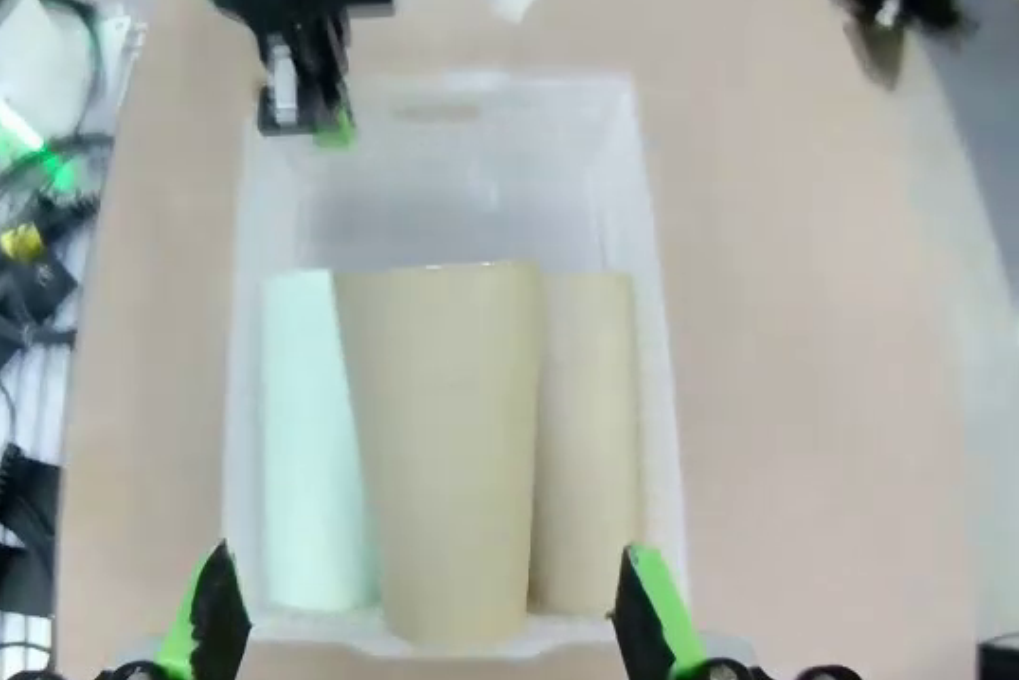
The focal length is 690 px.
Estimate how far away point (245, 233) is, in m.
0.43
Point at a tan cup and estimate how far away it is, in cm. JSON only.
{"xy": [442, 341], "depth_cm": 24.0}
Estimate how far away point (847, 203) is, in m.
0.41
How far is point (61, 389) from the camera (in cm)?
56.1
